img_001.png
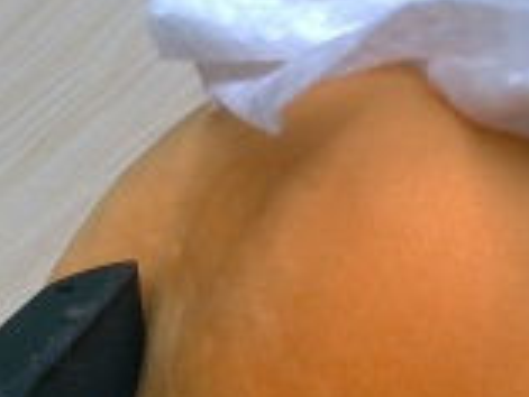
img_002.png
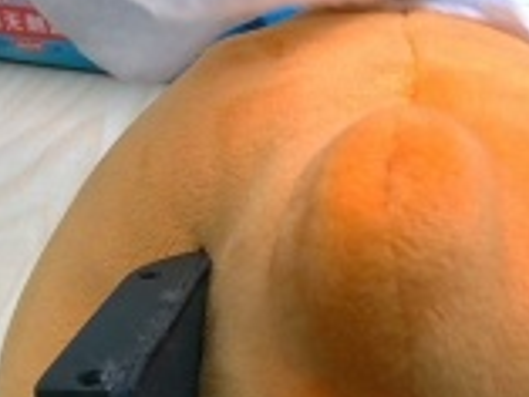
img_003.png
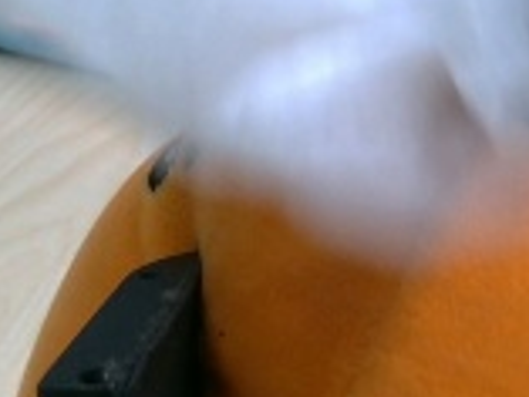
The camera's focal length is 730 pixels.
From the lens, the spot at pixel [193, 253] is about 93mm away.
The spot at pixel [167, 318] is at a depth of 78mm.
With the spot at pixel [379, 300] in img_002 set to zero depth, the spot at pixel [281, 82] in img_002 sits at 21mm.
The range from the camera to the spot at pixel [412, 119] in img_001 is 90mm.
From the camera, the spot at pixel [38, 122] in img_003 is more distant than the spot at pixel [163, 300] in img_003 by 218mm.
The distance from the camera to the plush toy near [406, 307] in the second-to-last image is 72mm.
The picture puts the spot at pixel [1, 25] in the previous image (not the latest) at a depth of 324mm.
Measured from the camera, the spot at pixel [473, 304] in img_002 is 72mm away.
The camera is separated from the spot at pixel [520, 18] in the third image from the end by 87mm.
